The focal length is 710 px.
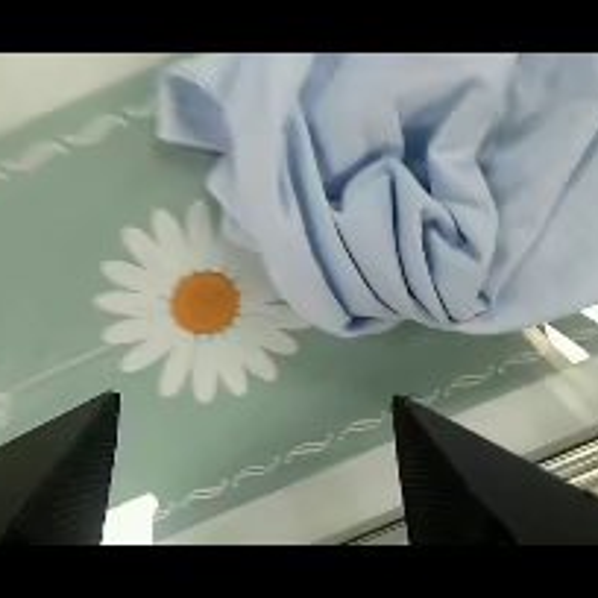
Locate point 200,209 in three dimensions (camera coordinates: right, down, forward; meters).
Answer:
(-0.054, -0.049, 0.386)

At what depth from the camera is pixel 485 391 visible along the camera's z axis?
437 millimetres

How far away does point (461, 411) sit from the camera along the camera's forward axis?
1.438 ft

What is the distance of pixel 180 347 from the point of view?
15.81 inches

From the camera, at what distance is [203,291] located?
396 mm

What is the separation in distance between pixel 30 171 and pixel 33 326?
0.281 feet

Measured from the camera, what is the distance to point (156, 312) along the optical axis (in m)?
0.395

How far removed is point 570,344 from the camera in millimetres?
438

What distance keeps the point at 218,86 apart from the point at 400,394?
20.7 cm

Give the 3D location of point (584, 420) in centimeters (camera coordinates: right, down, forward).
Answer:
(18.0, 7.7, 45.3)

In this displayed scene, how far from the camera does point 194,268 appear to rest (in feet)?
1.286

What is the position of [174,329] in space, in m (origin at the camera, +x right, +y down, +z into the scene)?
(-0.071, 0.018, 0.399)

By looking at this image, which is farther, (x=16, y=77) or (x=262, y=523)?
(x=262, y=523)

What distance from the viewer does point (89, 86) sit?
0.365m

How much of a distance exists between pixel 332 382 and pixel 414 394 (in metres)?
0.051

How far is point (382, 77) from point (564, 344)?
0.200 metres

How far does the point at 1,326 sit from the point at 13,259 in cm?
3.9

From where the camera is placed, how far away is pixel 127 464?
41.4 centimetres

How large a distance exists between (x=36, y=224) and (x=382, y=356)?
0.691 ft

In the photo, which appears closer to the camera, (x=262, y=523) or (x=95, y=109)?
(x=95, y=109)
